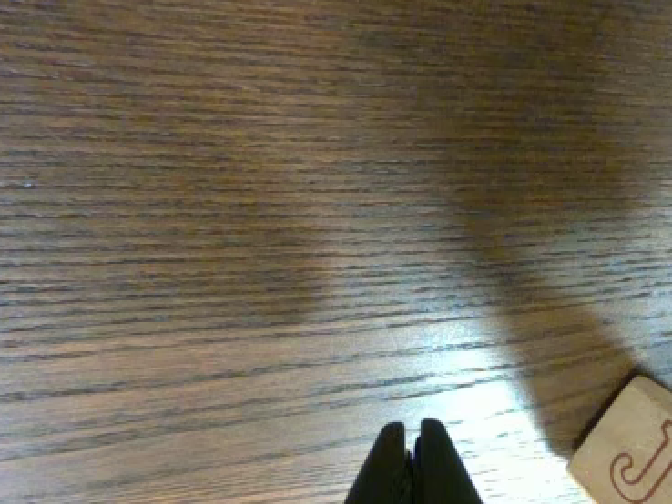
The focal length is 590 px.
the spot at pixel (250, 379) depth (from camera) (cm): 11
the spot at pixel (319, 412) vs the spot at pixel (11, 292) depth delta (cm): 2
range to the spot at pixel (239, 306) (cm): 11
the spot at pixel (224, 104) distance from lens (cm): 9
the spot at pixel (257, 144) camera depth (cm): 9
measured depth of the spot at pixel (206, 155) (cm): 9
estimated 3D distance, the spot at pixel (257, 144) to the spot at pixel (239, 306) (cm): 3
